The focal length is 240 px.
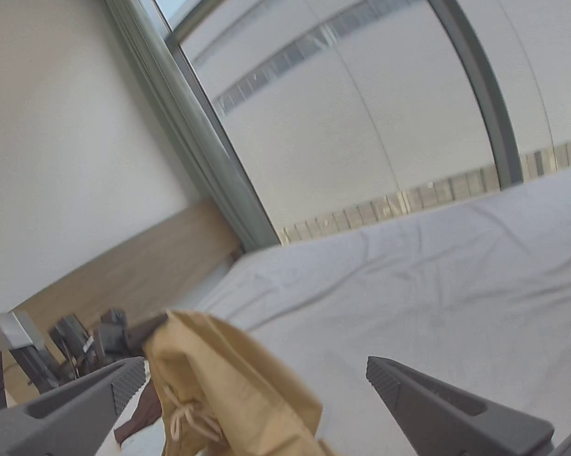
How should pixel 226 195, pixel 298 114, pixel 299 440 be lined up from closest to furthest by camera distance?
1. pixel 299 440
2. pixel 298 114
3. pixel 226 195

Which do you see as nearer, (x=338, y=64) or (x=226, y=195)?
(x=338, y=64)

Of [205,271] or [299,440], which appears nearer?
[299,440]

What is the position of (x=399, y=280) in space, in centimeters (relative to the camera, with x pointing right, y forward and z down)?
(35.8, 70.8, 15.9)

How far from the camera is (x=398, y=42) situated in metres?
0.961

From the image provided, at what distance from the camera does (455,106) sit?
98.7 cm

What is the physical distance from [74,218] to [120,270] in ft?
1.110

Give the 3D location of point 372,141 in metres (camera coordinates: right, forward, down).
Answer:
(0.469, 1.220, -0.461)

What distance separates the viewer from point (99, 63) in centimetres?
111.8

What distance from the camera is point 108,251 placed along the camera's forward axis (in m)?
0.929

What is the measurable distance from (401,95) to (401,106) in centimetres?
5.4

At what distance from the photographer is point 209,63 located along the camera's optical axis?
137.1cm

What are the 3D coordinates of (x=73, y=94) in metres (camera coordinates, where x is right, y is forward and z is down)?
(-1.196, 0.956, -0.808)

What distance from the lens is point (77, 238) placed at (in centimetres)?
85.3

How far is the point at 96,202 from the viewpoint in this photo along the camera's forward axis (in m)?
0.979

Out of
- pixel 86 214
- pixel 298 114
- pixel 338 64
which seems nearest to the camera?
pixel 86 214

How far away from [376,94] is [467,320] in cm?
110.2

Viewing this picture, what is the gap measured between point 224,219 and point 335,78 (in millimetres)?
1099

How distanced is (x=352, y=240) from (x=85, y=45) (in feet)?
6.914

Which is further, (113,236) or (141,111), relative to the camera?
(141,111)

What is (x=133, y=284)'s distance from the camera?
97.5cm

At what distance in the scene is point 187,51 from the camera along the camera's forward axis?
138.3 cm

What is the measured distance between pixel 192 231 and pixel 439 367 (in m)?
1.315
